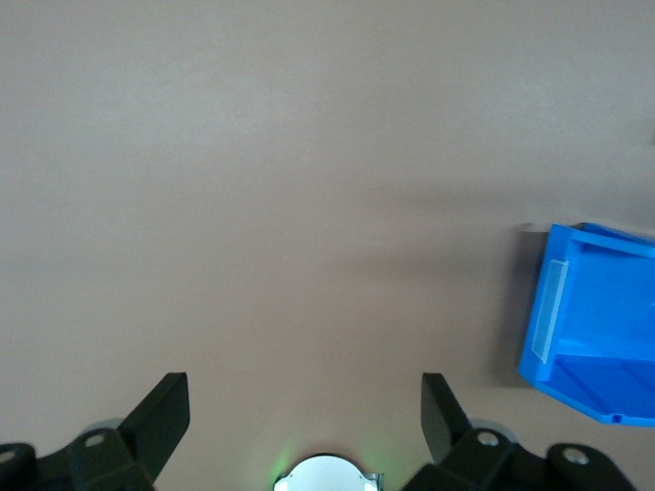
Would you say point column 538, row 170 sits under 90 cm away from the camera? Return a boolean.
true
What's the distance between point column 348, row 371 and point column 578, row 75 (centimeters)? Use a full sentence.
The distance of point column 348, row 371 from point column 578, row 75 is about 56.1 cm.
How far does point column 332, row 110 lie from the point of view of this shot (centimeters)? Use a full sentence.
From the viewpoint of this photo, point column 332, row 110 is 56.5 cm away.
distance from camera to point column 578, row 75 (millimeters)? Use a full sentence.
Point column 578, row 75 lies at roughly 544 mm from the camera.
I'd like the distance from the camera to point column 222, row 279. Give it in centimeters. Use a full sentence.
Point column 222, row 279 lies at roughly 63.4 cm from the camera.
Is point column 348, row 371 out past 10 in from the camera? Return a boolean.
true
